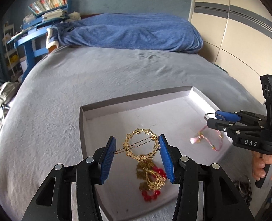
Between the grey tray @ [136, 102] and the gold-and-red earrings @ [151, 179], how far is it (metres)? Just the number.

0.153

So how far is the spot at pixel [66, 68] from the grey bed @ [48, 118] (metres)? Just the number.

0.287

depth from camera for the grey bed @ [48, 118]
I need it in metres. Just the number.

0.191

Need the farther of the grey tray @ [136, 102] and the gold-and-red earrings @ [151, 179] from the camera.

grey tray

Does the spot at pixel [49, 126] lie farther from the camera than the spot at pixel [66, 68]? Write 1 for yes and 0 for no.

0

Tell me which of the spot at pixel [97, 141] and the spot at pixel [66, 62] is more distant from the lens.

spot at pixel [66, 62]

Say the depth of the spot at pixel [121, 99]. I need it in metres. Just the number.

0.215

